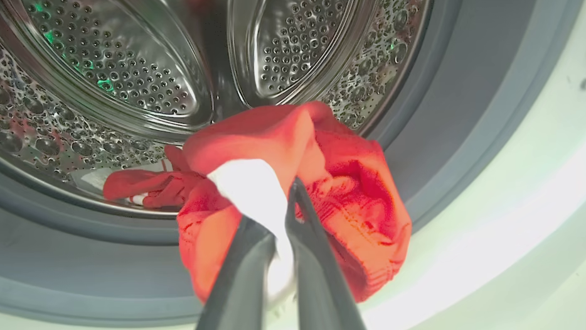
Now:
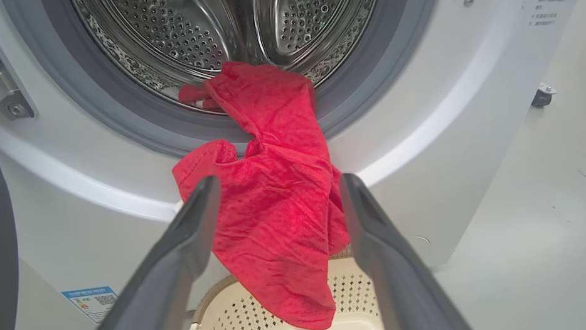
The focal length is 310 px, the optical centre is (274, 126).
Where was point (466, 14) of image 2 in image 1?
[582, 102]
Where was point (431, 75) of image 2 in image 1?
[506, 182]
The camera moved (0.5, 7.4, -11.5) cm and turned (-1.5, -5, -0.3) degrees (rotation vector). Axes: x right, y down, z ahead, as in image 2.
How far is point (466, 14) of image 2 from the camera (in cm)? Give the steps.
In image 1: (582, 102)
Lens distortion: too large to triangulate
Depth by eye: about 24.6 cm
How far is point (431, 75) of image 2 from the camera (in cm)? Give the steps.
In image 1: (506, 182)
Lens distortion: small
With the camera's turn undone = (506, 182) rotated by (1.5, 5, 0.3) degrees = (550, 179)
Parallax in x = 550 - 431 = 119 px
Pixels from centre = 550 - 274 = 276 px
Depth = (focal length * move right - pixels from centre * move ahead) / parallax = (310 * 0.5 - 276 * (-11.5)) / 119 = (155 - (-3174)) / 119 = 3329 / 119 = 28.0 cm
